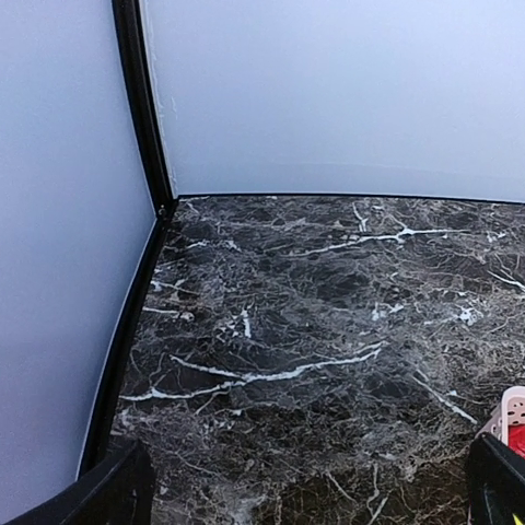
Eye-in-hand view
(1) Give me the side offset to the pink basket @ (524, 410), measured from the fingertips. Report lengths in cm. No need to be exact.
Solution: Roughly 19 cm to the right for the pink basket @ (524, 410).
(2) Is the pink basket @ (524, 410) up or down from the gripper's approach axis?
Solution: To aim directly at the pink basket @ (524, 410), the end effector must shift, in its own frame, down.
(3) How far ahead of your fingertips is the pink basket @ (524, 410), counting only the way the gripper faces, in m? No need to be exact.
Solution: Looks like 0.14 m.
